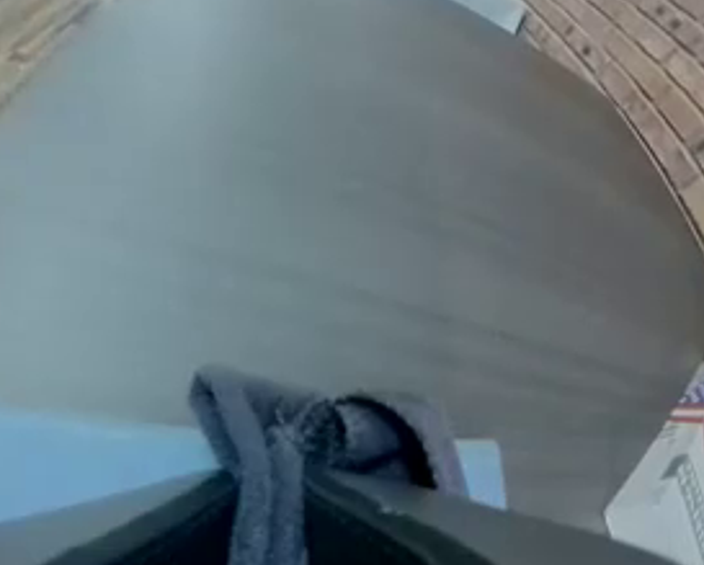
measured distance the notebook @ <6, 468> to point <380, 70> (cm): 35.7
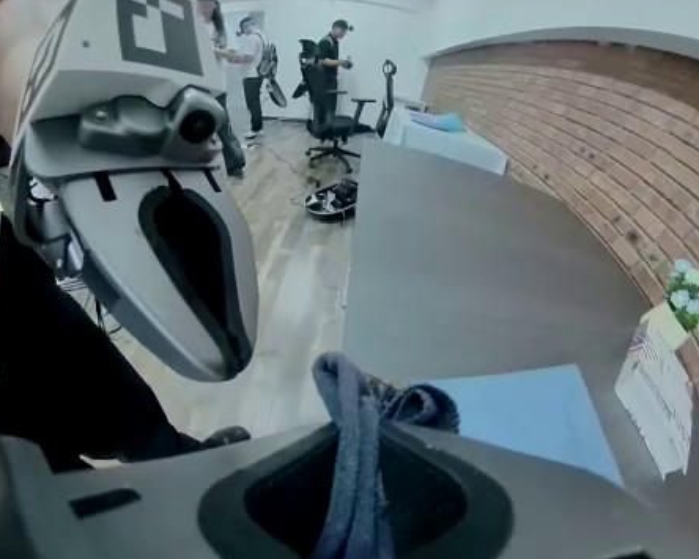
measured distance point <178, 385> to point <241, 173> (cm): 202.2
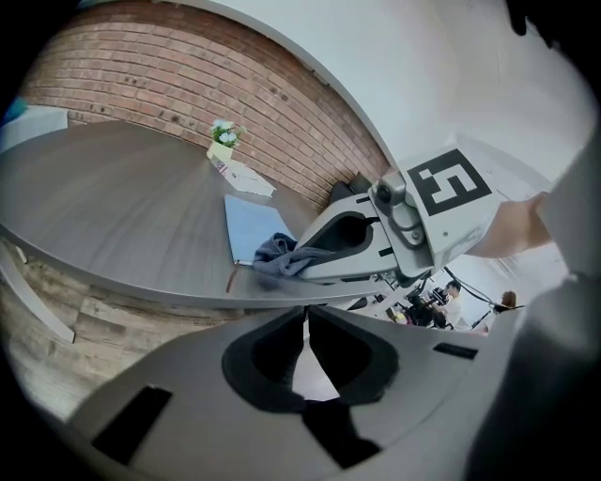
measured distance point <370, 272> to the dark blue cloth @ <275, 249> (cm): 10.3
